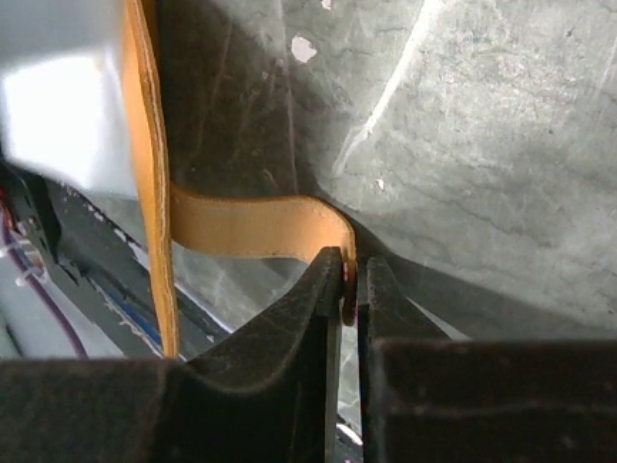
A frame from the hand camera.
[INFO] pixel x=2, y=411 distance from lens (mm): 35
[INFO] pixel x=553, y=195 range from camera (mm): 102
[INFO] depth of pixel x=220, y=289 (mm): 239
[INFO] sensor-to-pixel x=23, y=23 distance (mm): 190
[INFO] real distance pixel x=2, y=411 to pixel x=553, y=195 (mm): 94
[INFO] pixel x=460, y=185 z-depth (mm): 118
[INFO] camera-to-pixel x=225, y=201 distance (mm): 184
